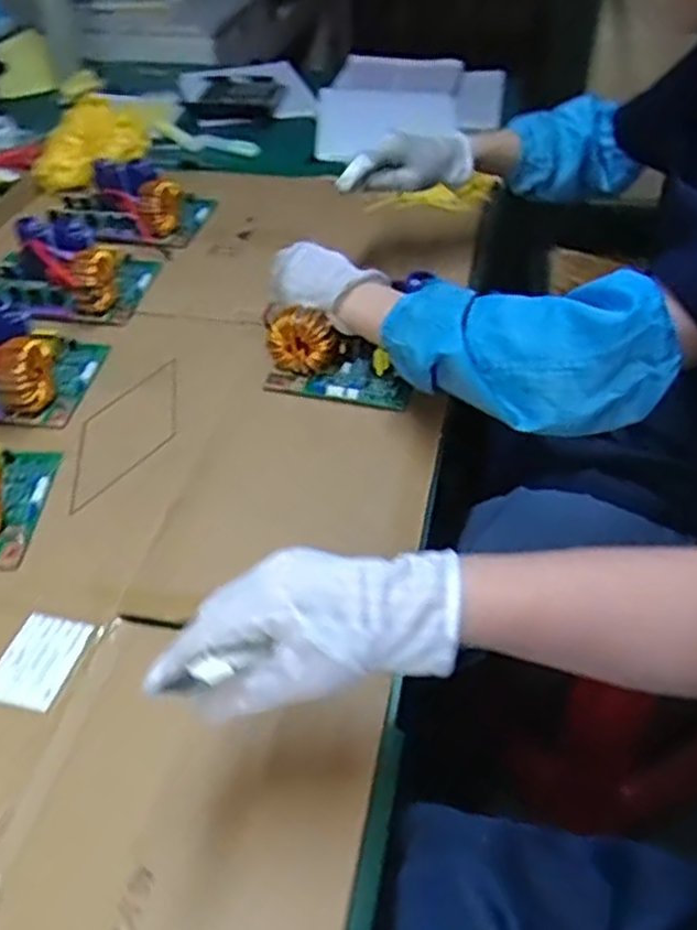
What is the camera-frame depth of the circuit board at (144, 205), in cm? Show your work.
Edge pixels: (94, 165), (204, 224)
Physical span parallel to the image plane ≈ 16.2 cm
Span in pixels = √((204 − 94)² + (224 − 165)²) = 125 px
Focal length ≈ 810 px
Depth = focal length × physical span ÷ span in pixels = 810 × 16.2 ÷ 125 = 105.0 cm
